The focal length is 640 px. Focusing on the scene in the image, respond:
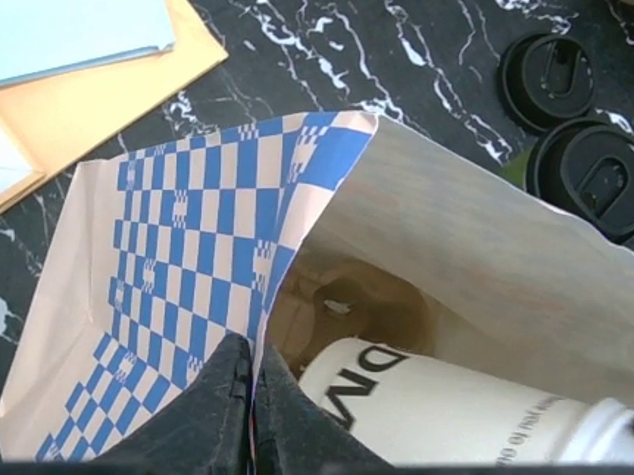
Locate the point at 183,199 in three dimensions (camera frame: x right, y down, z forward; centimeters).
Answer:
(-4.2, -1.2, 19.5)

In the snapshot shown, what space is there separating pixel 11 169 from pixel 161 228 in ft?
0.85

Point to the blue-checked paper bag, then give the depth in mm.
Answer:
(177, 236), 195 mm

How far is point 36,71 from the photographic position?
425mm

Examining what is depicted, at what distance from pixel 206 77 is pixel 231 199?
34.0 cm

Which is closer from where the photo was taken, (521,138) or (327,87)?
(327,87)

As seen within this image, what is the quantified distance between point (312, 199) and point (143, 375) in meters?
0.12

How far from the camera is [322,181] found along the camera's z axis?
12.5 cm

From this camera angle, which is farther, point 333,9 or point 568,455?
point 333,9

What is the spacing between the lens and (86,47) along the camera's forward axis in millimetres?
436

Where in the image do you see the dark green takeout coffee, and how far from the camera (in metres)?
[589, 178], 0.409 metres

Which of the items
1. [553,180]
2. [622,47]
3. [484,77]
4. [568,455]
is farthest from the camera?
[622,47]

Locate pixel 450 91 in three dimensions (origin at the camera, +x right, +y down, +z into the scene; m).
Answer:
(0.107, -0.117, 0.533)

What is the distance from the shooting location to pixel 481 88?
54.2 centimetres

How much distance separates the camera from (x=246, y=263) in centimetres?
14.8

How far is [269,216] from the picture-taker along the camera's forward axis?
0.462 feet

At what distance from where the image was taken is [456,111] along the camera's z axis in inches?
20.94

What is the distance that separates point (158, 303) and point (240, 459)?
124mm

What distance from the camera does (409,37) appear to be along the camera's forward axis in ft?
1.74
